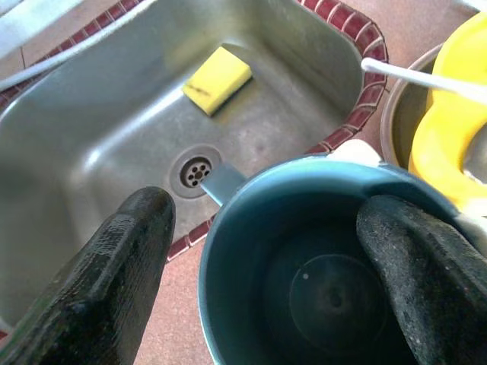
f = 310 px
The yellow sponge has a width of 3.6 in.
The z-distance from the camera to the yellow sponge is 18.0 in.
